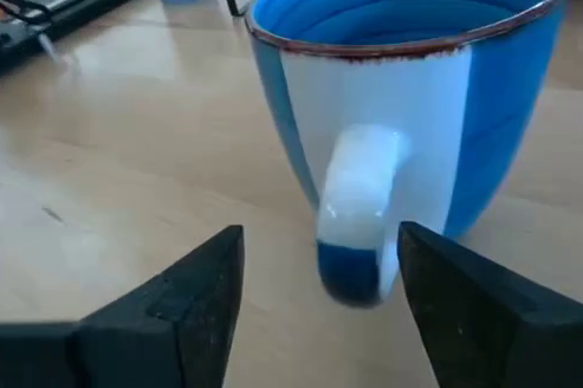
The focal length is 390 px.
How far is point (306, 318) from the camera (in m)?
0.154
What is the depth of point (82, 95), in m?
0.349
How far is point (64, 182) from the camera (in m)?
0.255
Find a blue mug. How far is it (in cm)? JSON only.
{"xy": [465, 15], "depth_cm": 14.2}
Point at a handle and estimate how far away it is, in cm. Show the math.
Pixel: (373, 149)
Edge pixels: (350, 303), (370, 125)
Size in pixels = √((370 − 350)² + (303 − 125)²) = 179 px
Real size ≈ 4.6 cm
Depth = focal length × real size / size in pixels = 390 × 4.6 / 179 = 10.0 cm
